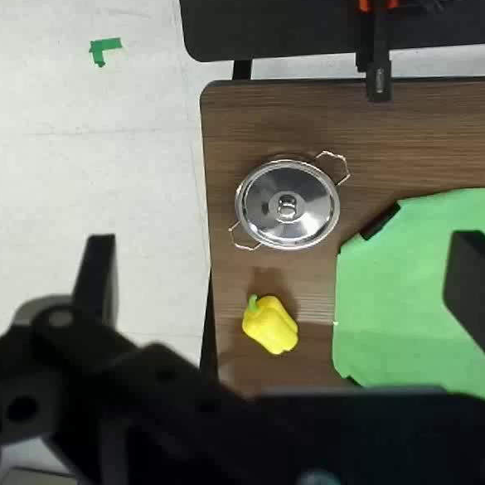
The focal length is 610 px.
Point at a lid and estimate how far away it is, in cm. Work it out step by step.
Location: (286, 201)
Edge pixels: (235, 204), (339, 204)
Size in pixels = 339 − 235 = 104 px
True size ≈ 10.4 cm
Depth = focal length × true size ÷ size in pixels = 610 × 10.4 ÷ 104 = 61.0 cm
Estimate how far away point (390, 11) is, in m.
0.50
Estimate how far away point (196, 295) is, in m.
1.71
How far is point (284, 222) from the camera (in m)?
0.62
